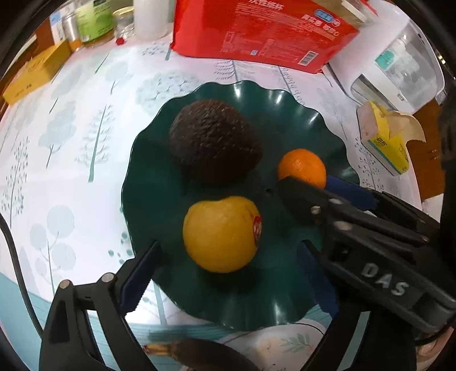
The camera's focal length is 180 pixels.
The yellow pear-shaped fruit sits 0.096 m from the camera.
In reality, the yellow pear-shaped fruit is 0.048 m wide.
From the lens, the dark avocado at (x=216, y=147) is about 0.104 m away.
